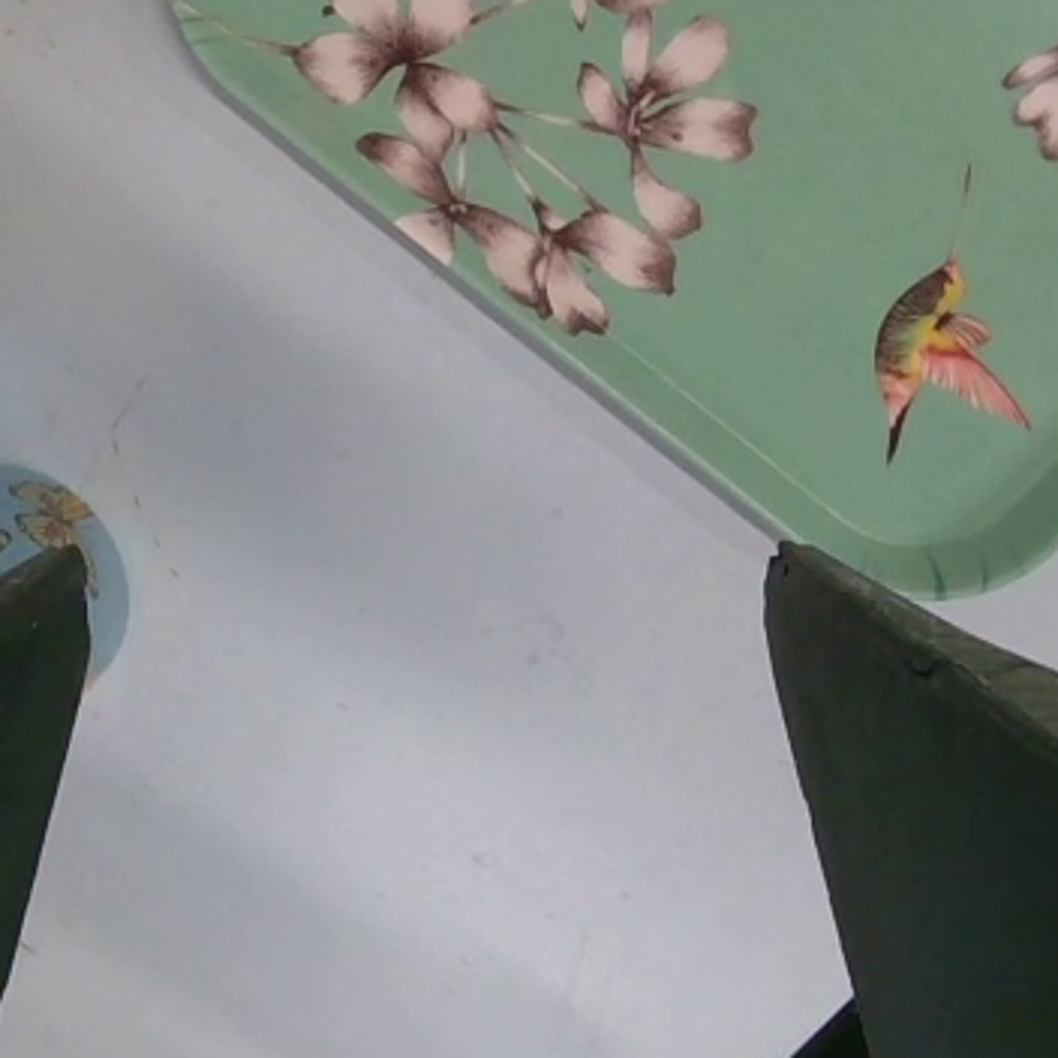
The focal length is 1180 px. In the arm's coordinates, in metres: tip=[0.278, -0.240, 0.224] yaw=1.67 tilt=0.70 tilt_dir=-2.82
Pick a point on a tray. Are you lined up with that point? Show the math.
Tray: pixel (888, 79)
Where the gripper would land if lowered straight down: (561, 360)
Offset right in the image ≈ 0.086 m
Offset up in the image ≈ 0.077 m
Image right, in the arm's axes = (cos(yaw), sin(yaw)) = (cos(1.67), sin(1.67)) = (-0.099, 0.995)
Image up, in the arm's axes = (-sin(yaw), cos(yaw)) = (-0.995, -0.099)
Move = offset right * image right + offset up * image up = 0.086 * (-0.099, 0.995) + 0.077 * (-0.995, -0.099) = (-0.085, 0.078) m
Target = tip + move = (0.278, -0.240) + (-0.085, 0.078) = (0.193, -0.162) m
Distance to move = sqrt((-0.085)^2 + 0.078^2) = 0.115 m
Lined up (within 0.02 m)? 0.115 >= 0.02, so no
